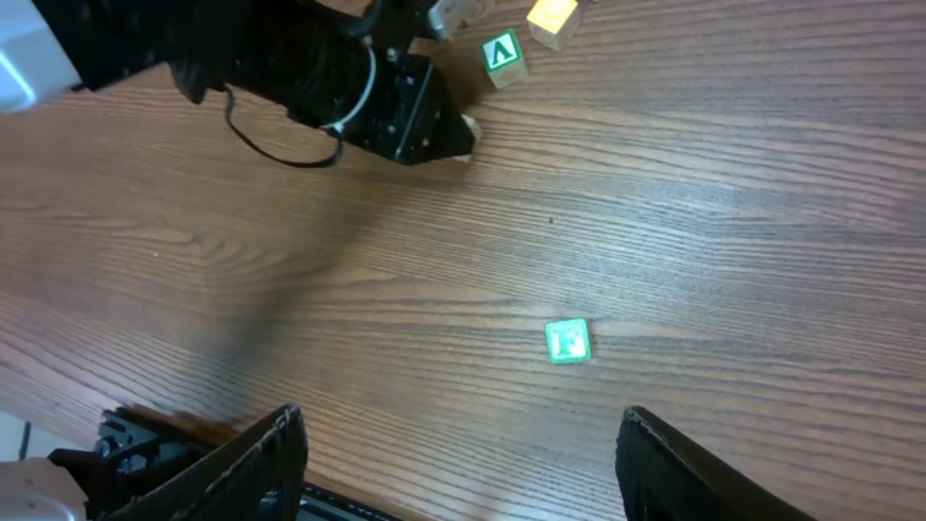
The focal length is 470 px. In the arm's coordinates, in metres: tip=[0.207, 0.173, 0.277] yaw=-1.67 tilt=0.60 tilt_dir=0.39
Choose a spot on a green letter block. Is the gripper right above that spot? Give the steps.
Green letter block: at (569, 340)
Where the gripper would land: (571, 337)
Offset right in the picture ≈ -0.001 m
Offset up in the picture ≈ -0.003 m
Picture right, in the arm's axes = (cos(yaw), sin(yaw)) = (cos(-1.67), sin(-1.67)) = (-0.099, -0.995)
Picture up, in the arm's axes = (-sin(yaw), cos(yaw)) = (0.995, -0.099)
Move = offset right * picture right + offset up * picture up = -0.001 * (-0.099, -0.995) + (-0.003) * (0.995, -0.099) = (-0.003, 0.001) m
Goal = tip + move = (0.207, 0.173) + (-0.003, 0.001) = (0.204, 0.174) m
Length of the move = sqrt((-0.003)^2 + 0.001^2) = 0.003 m
Lined up (within 0.02 m)? 0.003 < 0.02, so yes
